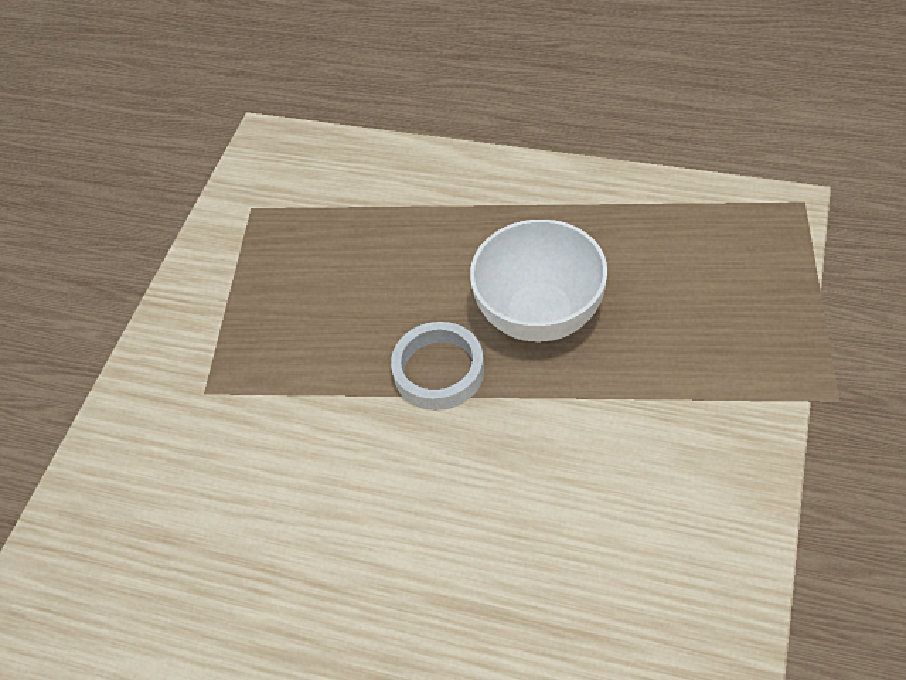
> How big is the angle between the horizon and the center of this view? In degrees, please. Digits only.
55
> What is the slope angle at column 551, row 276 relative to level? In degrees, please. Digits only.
40
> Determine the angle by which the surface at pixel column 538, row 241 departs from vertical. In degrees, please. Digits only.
17
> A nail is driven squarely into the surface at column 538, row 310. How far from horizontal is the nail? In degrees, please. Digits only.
90
